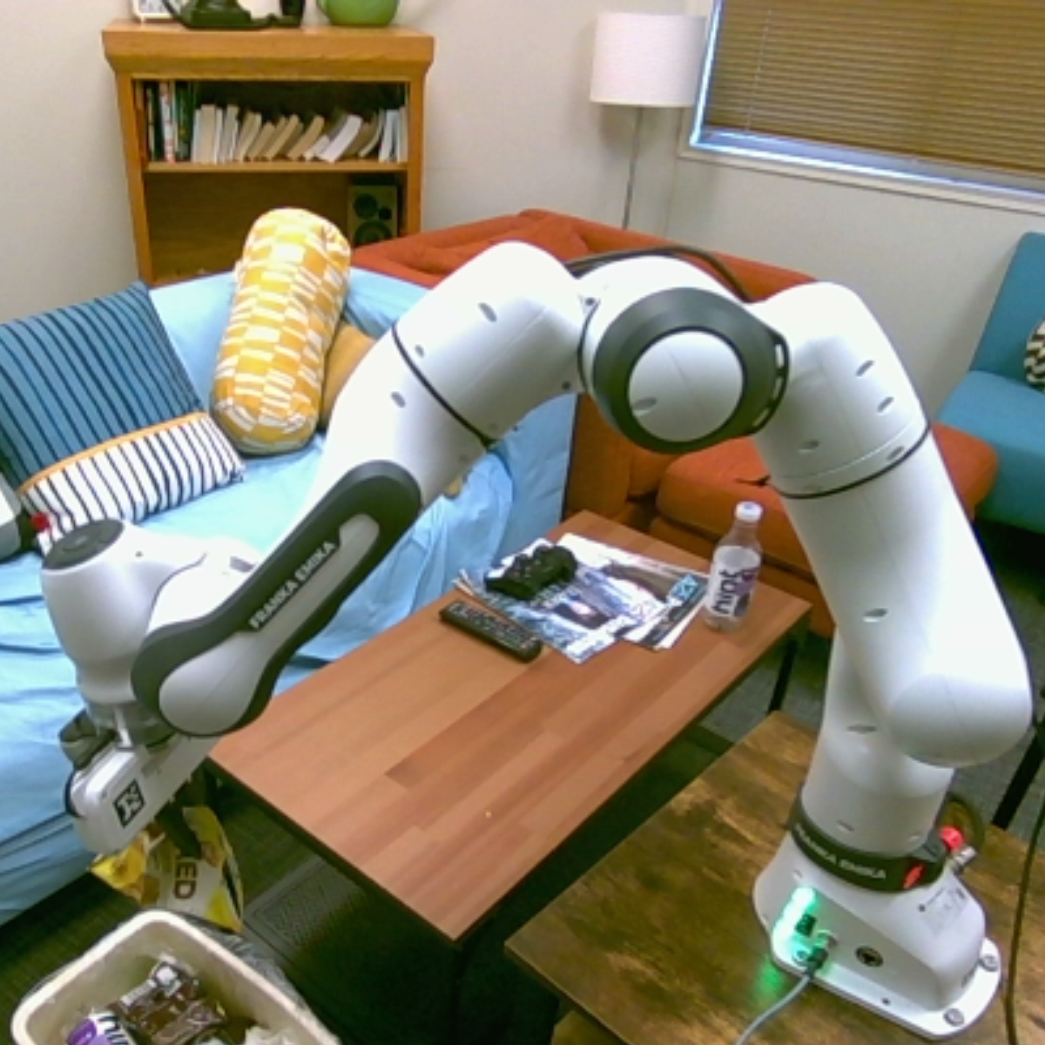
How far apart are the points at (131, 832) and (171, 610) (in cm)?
22.4
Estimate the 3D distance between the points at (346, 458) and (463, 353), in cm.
10.5
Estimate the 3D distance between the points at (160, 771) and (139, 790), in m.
0.028
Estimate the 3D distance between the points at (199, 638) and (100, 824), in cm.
22.2
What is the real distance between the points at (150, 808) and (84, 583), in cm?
22.2
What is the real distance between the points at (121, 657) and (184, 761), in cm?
15.1
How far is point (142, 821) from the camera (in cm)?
88.5
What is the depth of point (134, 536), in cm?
79.7
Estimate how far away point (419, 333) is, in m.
0.704
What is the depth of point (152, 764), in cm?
89.1
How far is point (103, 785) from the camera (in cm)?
83.6
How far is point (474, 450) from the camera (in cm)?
73.5
